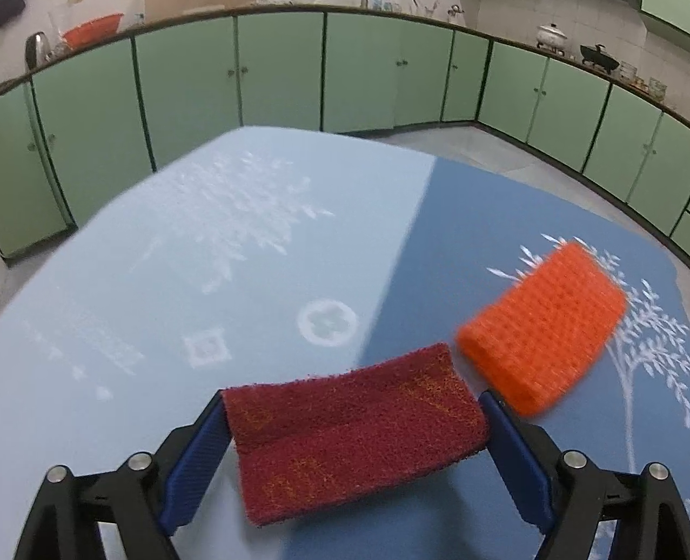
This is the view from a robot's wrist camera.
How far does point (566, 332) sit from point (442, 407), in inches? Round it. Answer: My estimate is 4 in.
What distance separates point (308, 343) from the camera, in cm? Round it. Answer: I'd say 17 cm.
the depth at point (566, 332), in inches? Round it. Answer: That's 6 in.
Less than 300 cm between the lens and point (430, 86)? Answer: yes
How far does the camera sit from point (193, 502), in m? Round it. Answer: 0.07 m from the camera.
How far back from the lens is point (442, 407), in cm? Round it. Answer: Its depth is about 10 cm.
